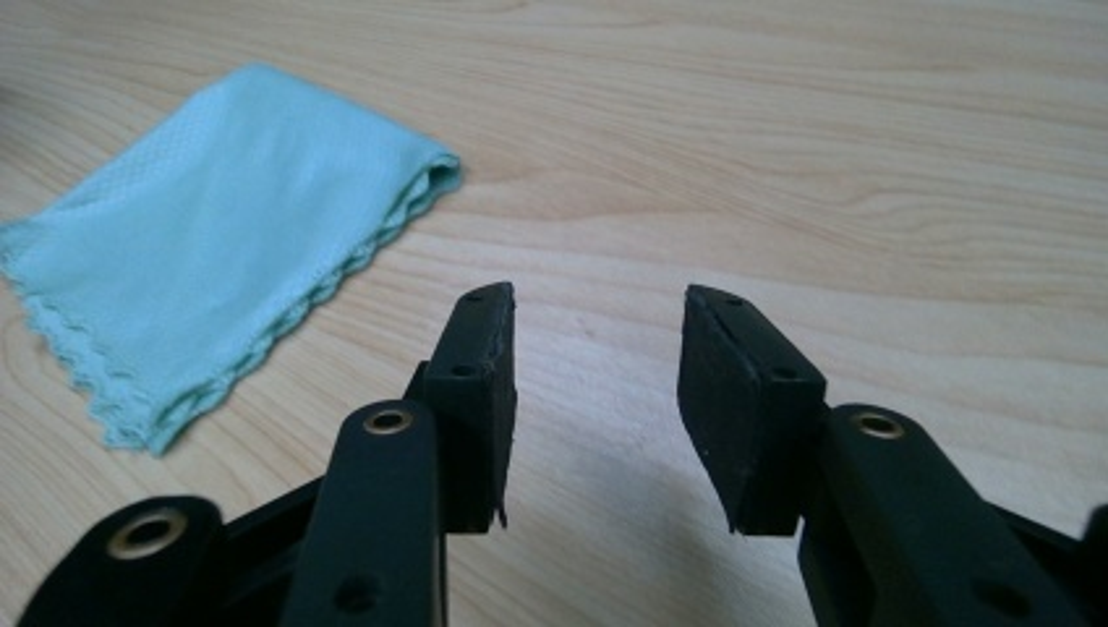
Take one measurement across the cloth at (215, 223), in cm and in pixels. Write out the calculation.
Actual size ≈ 12.5 cm
Opposite edges: (57, 358), (354, 105)
Size in pixels = √((354 - 57)² + (358 - 105)²) = 390 px
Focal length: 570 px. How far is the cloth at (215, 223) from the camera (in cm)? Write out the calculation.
Distance = focal length × actual size / size in pixels = 570 × 12.5 / 390 = 18.3 cm
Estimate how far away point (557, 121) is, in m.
0.205
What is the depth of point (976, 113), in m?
0.178
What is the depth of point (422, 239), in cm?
17.9
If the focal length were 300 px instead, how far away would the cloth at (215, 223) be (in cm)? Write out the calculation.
Distance = focal length × actual size / size in pixels = 300 × 12.5 / 390 = 9.6 cm
